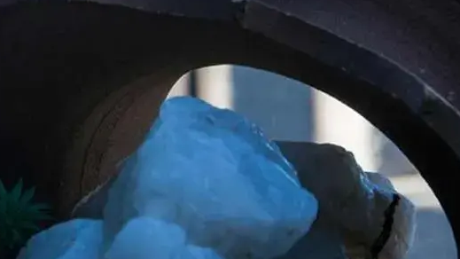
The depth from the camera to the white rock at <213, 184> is 70.0cm.
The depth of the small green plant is 75.2cm.
